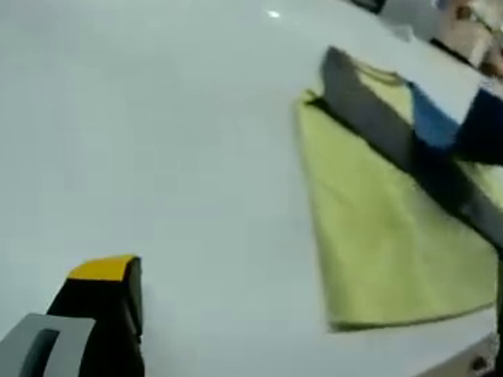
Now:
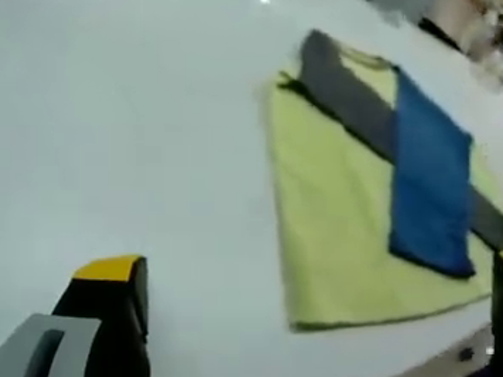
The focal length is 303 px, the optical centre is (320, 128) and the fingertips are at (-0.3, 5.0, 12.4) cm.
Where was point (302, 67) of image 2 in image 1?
[324, 85]
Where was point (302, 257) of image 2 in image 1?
[338, 262]
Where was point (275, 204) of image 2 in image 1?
[311, 215]
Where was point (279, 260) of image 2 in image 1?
[317, 265]
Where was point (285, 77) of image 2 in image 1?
[311, 94]
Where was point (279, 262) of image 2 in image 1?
[317, 268]
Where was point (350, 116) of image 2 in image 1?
[371, 132]
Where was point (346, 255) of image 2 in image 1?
[377, 262]
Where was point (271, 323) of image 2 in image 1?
[306, 325]
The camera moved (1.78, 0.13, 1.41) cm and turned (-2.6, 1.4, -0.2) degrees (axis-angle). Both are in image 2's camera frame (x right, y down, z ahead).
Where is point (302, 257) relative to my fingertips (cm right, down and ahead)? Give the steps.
Same point in image 1: (338, 262)
Lens distortion: too large to triangulate
Estimated depth ≈ 16.9 cm
Right of the camera ≈ -1.1 cm
Down from the camera ≈ 7.7 cm
Offset = (right, down, depth) − fingertips = (-1.1, 7.7, 16.9) − (-0.3, 5.0, 12.4) = (-0.8, 2.7, 4.5) cm
Between the fingers? no
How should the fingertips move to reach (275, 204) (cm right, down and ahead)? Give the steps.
Same point in image 1: (311, 215)
Lens distortion: small
With the camera's turn undone = (311, 215) rotated by (2.6, -1.4, 0.2) degrees = (303, 200)
Parallax in x = 303 − 275 = 28 px
Pixels from centre = 303 − 320 = -17 px
Depth = (focal length × move right − pixels from centre × move ahead) / parallax = (303 × 1.78 − (-17) × 1.41) / 28 = (539.34 − (-23.97)) / 28 = 563.31 / 28 = 20.1 cm
Right of the camera ≈ -3.1 cm
Down from the camera ≈ 5.2 cm
Offset = (right, down, depth) − fingertips = (-3.1, 5.2, 20.1) − (-0.3, 5.0, 12.4) = (-2.8, 0.2, 7.7) cm
Between the fingers? no
